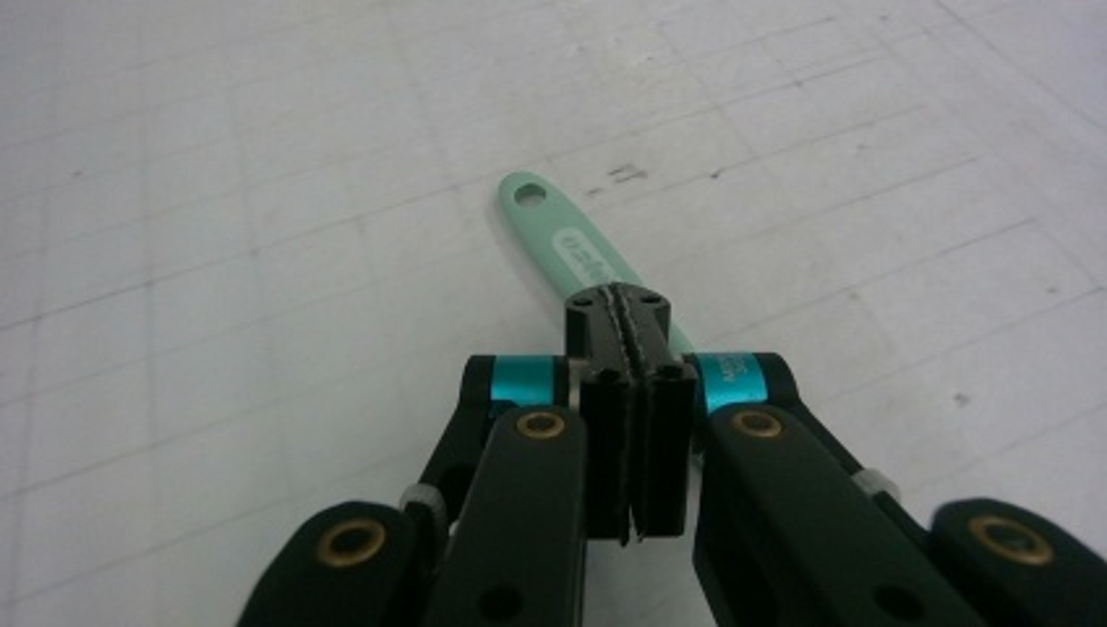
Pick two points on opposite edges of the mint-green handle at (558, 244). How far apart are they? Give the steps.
Actual size ≈ 1.6 cm
Endpoints: (535, 263), (588, 221)
Size in pixels = √((588 - 535)² + (263 - 221)²) = 68 px
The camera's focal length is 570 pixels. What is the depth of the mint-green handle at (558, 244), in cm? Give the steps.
Depth = focal length × actual size / size in pixels = 570 × 1.6 / 68 = 13.4 cm
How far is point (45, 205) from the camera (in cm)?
13.8
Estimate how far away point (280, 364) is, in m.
0.116
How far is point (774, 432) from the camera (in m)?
0.067
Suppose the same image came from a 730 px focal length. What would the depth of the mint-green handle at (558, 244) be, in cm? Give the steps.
Depth = focal length × actual size / size in pixels = 730 × 1.6 / 68 = 17.2 cm
